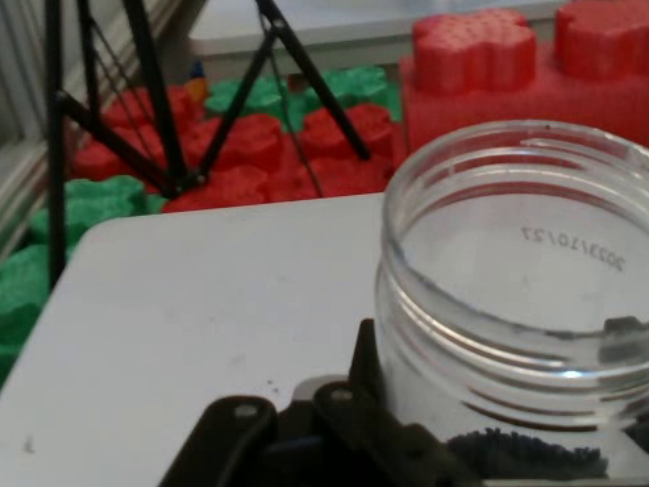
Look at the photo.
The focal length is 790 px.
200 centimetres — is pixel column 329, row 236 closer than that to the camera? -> yes
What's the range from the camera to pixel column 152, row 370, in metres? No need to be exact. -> 0.59 metres
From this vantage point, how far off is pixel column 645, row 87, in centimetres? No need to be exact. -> 78 centimetres
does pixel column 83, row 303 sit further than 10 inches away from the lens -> yes
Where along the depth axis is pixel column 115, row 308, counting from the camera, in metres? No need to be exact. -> 0.67 metres
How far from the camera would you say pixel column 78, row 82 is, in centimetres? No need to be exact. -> 123 centimetres
